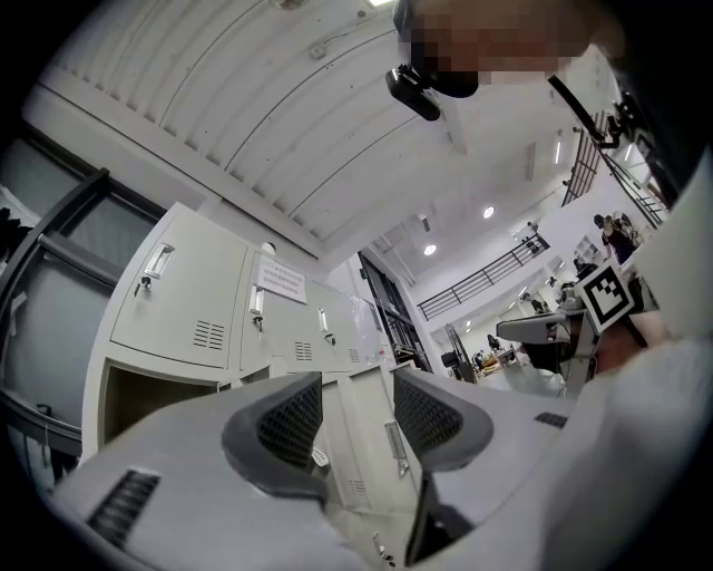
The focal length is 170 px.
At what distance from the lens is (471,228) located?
4874 mm

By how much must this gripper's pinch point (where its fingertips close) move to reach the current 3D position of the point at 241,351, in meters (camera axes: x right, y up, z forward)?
(-0.295, -0.109, 0.248)

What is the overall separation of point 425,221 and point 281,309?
4808 millimetres

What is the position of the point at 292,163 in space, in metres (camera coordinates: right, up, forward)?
(-0.533, 1.038, 1.178)

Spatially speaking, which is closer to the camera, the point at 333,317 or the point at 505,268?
the point at 333,317

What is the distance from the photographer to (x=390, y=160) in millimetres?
1331

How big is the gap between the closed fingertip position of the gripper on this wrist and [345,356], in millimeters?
639

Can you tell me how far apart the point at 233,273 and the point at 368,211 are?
59.10 inches

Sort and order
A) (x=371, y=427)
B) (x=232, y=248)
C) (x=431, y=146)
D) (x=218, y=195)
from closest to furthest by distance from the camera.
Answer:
1. (x=371, y=427)
2. (x=232, y=248)
3. (x=218, y=195)
4. (x=431, y=146)

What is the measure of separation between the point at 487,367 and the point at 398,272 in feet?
15.332

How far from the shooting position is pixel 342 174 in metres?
1.368

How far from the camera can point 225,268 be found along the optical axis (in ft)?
1.411

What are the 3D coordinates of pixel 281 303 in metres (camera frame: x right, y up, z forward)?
(-0.261, -0.059, 0.558)

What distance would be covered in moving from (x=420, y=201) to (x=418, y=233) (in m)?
3.547

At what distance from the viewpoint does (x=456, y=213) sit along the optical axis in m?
4.324

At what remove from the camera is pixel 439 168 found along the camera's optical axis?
1450 mm

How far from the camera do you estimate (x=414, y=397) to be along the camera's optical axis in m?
0.091

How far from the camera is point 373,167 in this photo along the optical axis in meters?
1.370

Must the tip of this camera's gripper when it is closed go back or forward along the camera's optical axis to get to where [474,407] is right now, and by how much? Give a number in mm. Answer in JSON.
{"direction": "back", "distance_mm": 56}

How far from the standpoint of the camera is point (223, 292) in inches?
15.45

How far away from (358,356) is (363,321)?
1.342 feet

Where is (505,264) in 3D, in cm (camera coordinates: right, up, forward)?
(508.9, 75.5, 461.8)

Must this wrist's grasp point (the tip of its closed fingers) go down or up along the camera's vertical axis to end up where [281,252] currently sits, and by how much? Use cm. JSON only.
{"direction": "up", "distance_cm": 36.3}

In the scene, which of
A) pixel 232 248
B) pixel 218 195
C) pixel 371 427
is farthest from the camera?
pixel 218 195

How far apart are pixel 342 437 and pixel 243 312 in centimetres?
48.1

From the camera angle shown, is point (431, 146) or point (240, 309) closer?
point (240, 309)

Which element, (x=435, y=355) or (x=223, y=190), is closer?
(x=223, y=190)
